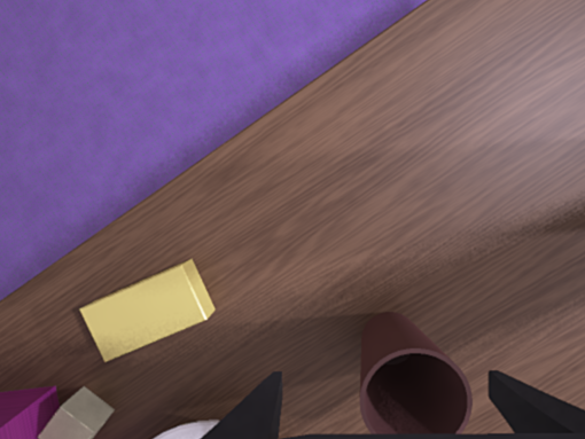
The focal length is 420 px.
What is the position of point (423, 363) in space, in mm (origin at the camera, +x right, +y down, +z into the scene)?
(108, 119, 340)

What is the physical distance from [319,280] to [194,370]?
0.14 meters

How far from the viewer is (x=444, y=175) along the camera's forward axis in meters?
0.35

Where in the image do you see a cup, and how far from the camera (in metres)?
(410,381), 0.339 metres

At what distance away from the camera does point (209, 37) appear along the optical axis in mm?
1284

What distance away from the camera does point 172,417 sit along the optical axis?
0.39m

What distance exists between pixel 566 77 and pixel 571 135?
0.05 meters

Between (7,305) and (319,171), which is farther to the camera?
(7,305)

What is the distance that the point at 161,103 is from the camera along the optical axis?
1.31 metres

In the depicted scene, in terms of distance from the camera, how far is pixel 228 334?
0.38 meters

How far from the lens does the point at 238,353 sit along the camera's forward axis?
1.257ft

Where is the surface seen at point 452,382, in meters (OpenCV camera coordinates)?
(0.111, 0.113, 0.286)

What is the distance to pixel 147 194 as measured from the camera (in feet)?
4.42

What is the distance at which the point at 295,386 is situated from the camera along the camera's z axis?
1.254 ft

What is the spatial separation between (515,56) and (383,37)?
0.362 ft

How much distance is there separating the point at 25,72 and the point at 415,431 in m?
1.53

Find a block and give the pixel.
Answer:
[148,311]
